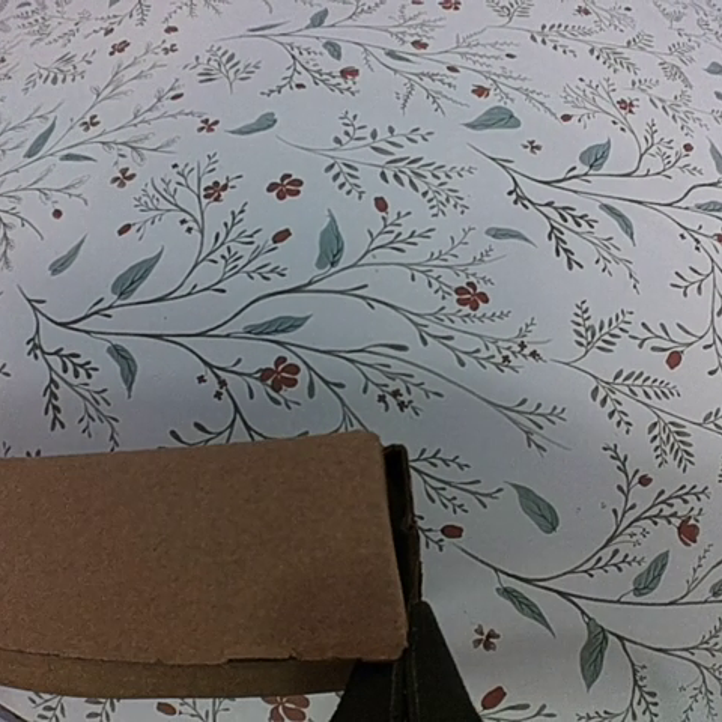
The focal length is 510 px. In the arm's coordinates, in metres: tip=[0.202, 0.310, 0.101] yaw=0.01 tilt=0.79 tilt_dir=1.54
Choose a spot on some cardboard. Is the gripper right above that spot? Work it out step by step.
Cardboard: pixel (211, 570)
Going straight down, the gripper lands at: (402, 622)
Error right in the picture ≈ -0.034 m
Error up in the picture ≈ 0.010 m
Picture right, in the arm's axes = (cos(yaw), sin(yaw)) = (cos(0.01), sin(0.01)) = (1.000, 0.010)
Picture up, in the arm's axes = (-sin(yaw), cos(yaw)) = (-0.010, 1.000)
Move = error right * picture right + error up * picture up = -0.034 * (1.000, 0.010) + 0.010 * (-0.010, 1.000) = (-0.034, 0.010) m
Target = tip + move = (0.202, 0.310) + (-0.034, 0.010) = (0.168, 0.320) m
Distance to move = sqrt((-0.034)^2 + 0.010^2) = 0.035 m
Lined up (within 0.02 m)? 0.035 >= 0.02, so no
